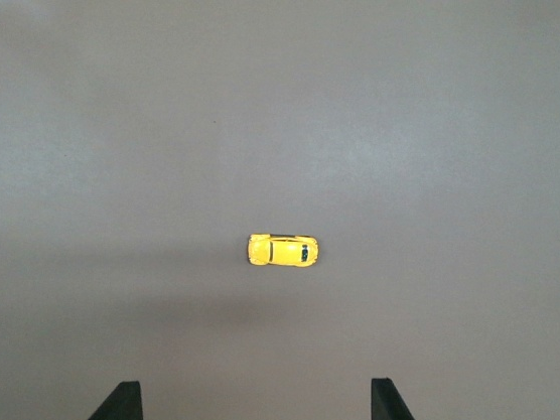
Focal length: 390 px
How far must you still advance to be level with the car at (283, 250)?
406 millimeters ahead.
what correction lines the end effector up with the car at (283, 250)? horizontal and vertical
You'd go 15 millimeters right and 3 millimeters up.
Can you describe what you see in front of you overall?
I see a small yellow toy car sitting near the middle of a plain grey surface. The surface is otherwise empty, with some soft reflections and shadows on it. Two dark gripper fingertips show at the bottom edge of the view.
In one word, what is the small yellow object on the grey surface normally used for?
Play
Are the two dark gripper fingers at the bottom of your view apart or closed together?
Apart, with a wide gap
